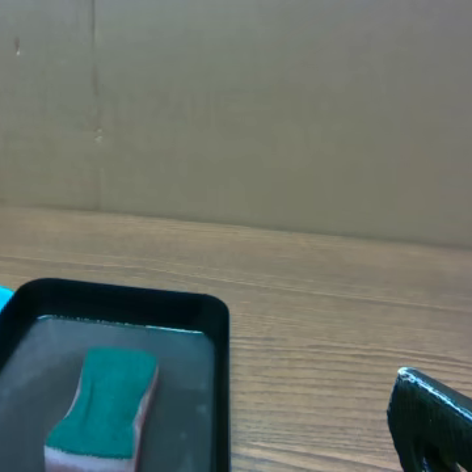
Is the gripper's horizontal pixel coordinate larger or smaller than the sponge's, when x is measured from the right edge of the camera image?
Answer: Smaller
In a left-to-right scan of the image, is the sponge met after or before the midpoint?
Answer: Before
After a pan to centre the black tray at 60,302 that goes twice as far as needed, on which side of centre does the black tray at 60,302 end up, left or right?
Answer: Right
